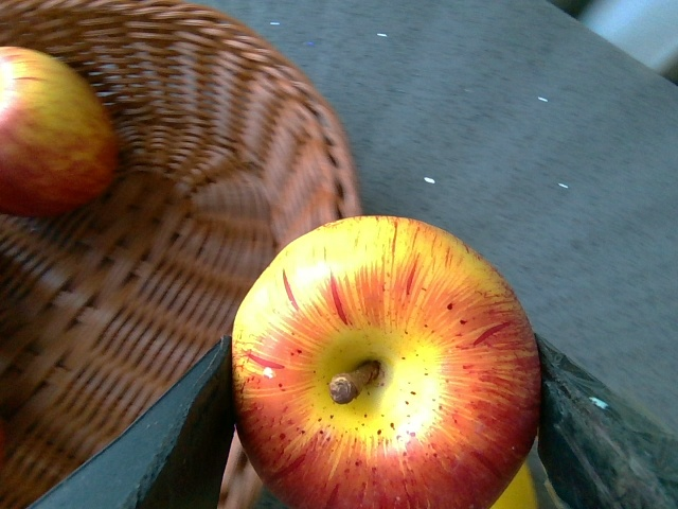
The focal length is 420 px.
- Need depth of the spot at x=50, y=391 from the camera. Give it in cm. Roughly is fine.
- 20cm.
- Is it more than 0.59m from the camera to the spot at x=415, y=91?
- No.
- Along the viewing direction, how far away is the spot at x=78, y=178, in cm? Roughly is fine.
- 19cm.
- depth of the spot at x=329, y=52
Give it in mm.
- 316mm.
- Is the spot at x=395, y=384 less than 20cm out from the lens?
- Yes.
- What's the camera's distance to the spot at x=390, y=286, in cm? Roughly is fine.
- 8cm.
